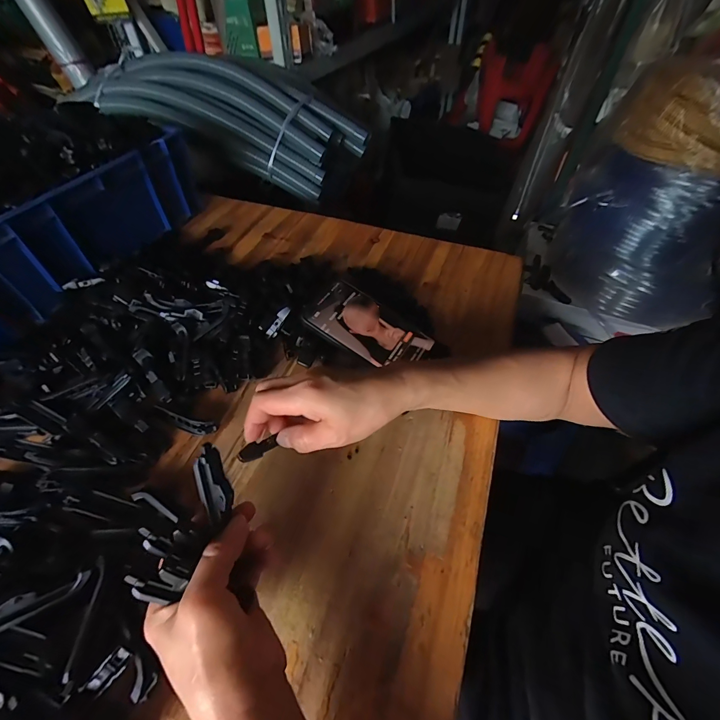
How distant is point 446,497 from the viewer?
1.030ft

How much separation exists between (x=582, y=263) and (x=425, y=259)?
506 mm

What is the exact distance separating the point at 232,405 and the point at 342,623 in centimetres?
22.5

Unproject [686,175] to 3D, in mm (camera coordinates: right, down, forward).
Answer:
(586, -331, 630)

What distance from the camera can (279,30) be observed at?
76.6 centimetres

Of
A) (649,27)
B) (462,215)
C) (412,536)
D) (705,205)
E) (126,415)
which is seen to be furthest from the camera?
(462,215)

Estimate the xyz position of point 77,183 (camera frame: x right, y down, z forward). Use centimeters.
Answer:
(-34.5, -21.6, 42.9)

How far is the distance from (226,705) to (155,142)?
25.01 inches

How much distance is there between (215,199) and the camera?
2.140 ft

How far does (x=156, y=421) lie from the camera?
35.8 centimetres

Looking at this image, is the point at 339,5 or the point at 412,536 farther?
the point at 339,5

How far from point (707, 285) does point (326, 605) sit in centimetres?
92.4

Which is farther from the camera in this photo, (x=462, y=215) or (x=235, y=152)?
(x=462, y=215)

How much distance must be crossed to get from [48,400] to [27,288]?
16.8cm

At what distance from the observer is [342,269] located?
514mm

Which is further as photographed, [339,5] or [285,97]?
[339,5]

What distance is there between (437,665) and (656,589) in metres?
0.147

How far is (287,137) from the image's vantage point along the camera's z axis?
72.1cm

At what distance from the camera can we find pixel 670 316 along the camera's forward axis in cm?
77.5

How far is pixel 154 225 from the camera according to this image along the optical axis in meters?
0.541

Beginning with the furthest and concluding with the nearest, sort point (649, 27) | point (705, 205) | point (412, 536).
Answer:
point (649, 27), point (705, 205), point (412, 536)

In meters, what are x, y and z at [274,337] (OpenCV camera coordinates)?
(-0.102, -0.026, 0.418)

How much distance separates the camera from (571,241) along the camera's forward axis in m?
0.830
